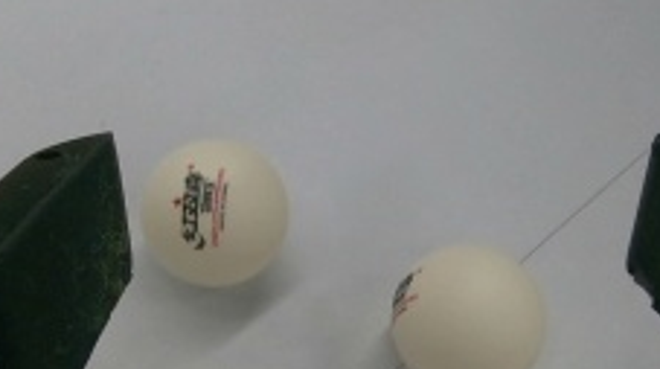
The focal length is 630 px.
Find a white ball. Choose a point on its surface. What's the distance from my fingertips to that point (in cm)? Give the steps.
Where the fingertips would meet: at (367, 196), depth ≈ 10.8 cm
White ball: at (213, 210), depth ≈ 15.3 cm
Forward = object depth - fingertip depth = 15.3 - 10.8 = 4.5 cm
Right of the fingertips ≈ -3.5 cm
Down from the fingertips ≈ 0.1 cm
Distance = √(forward² + right² + down²) = √(4.5² + (-3.5)² + 0.1²) = 5.7 cm
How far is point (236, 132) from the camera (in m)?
0.217
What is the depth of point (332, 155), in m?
0.219
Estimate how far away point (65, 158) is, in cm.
8.8
